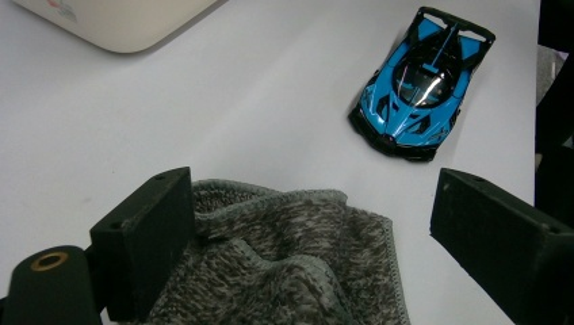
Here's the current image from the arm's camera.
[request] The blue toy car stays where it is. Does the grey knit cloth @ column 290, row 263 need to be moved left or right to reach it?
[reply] Right
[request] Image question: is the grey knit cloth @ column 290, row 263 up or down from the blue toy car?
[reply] Down
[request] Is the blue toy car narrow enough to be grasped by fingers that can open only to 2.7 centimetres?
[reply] Nope
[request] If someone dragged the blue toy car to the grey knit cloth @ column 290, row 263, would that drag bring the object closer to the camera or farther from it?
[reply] Closer
